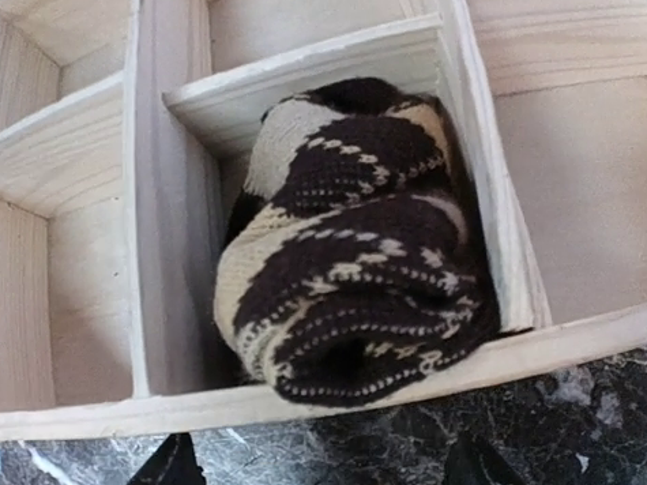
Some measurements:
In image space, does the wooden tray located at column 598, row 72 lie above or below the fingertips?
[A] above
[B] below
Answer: A
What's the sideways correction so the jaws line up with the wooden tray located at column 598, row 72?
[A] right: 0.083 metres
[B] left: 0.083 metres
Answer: A
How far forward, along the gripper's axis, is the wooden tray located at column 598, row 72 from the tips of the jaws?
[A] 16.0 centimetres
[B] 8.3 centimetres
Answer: B
